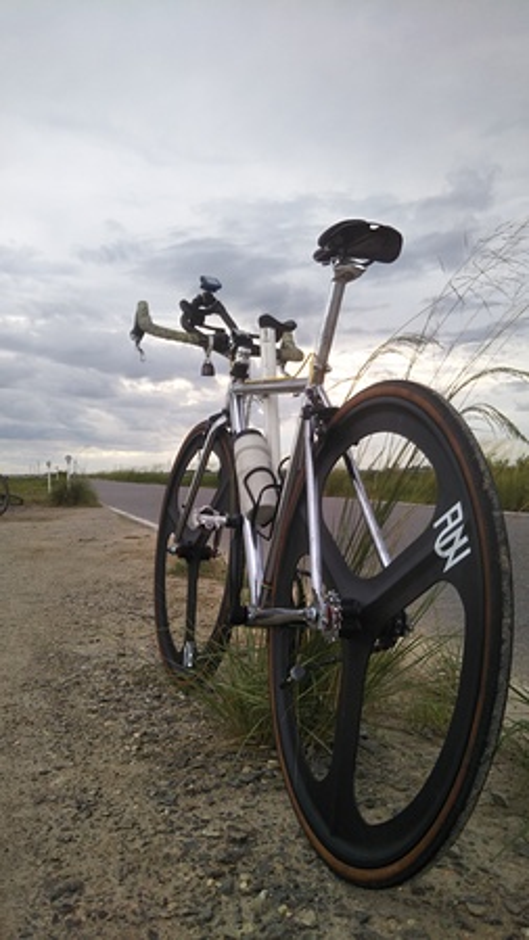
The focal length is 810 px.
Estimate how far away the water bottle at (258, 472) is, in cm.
286.3
